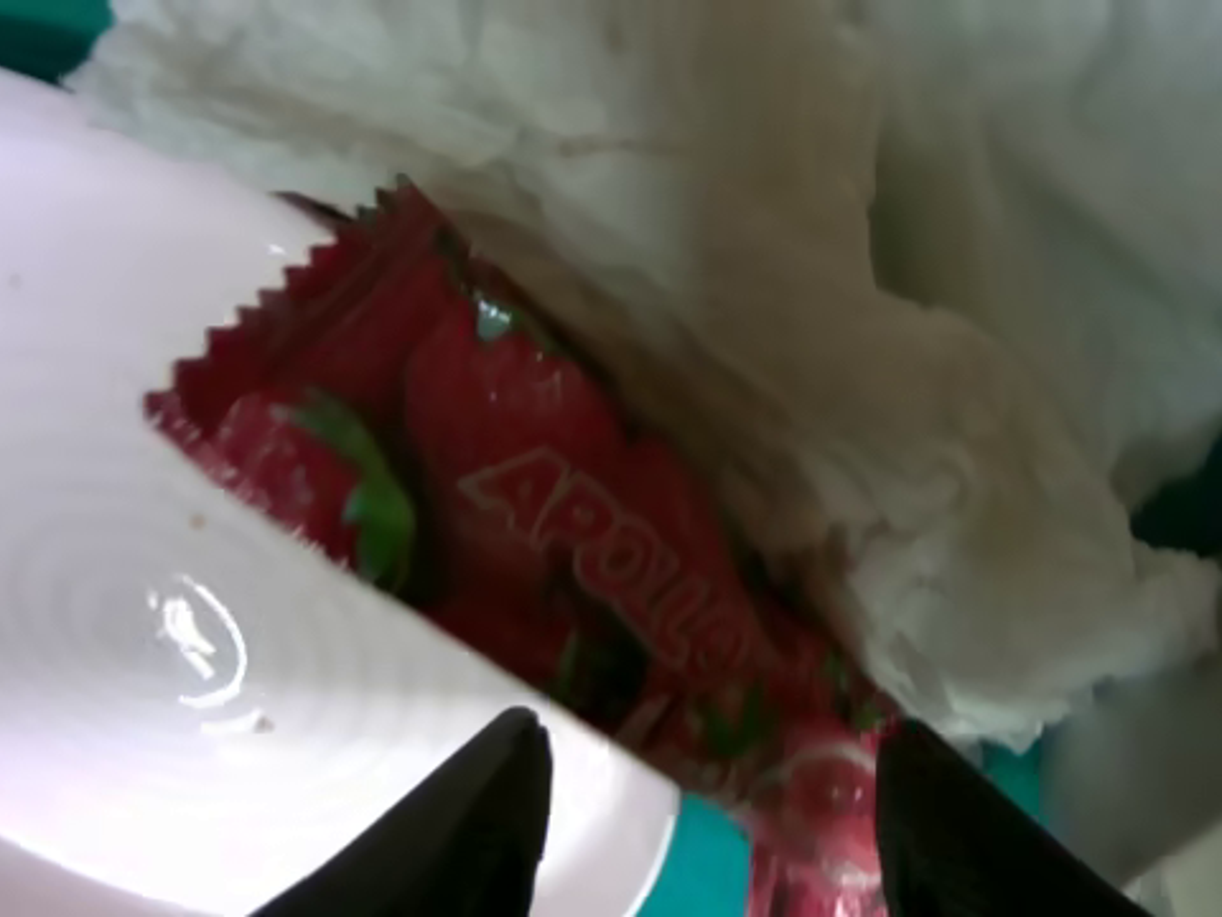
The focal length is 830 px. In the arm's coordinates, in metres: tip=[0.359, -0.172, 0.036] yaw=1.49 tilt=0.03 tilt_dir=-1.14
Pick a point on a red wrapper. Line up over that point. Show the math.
Red wrapper: pixel (490, 487)
Spot straight below the gripper: (708, 753)
Error right in the picture ≈ -0.020 m
Error up in the picture ≈ 0.037 m
Picture right, in the arm's axes = (cos(yaw), sin(yaw)) = (cos(1.49), sin(1.49)) = (0.081, 0.997)
Picture up, in the arm's axes = (-sin(yaw), cos(yaw)) = (-0.997, 0.081)
Move = error right * picture right + error up * picture up = -0.020 * (0.081, 0.997) + 0.037 * (-0.997, 0.081) = (-0.039, -0.017) m
New position = tip + move = (0.359, -0.172) + (-0.039, -0.017) = (0.320, -0.189) m
Distance to move = sqrt((-0.039)^2 + (-0.017)^2) = 0.043 m
Lined up to begin with (within 0.02 m)? 0.043 >= 0.02, so no
